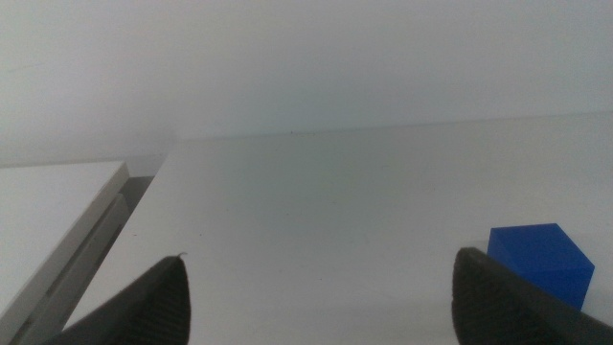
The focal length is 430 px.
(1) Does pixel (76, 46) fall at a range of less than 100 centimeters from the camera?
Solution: yes
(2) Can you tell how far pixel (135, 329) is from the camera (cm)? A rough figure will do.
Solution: roughly 9 centimeters
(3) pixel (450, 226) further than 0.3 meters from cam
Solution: yes
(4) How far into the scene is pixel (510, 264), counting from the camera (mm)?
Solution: roughly 294 millimeters
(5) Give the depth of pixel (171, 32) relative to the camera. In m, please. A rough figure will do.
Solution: roughly 0.56 meters
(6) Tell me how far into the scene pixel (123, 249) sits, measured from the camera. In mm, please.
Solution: roughly 422 millimeters
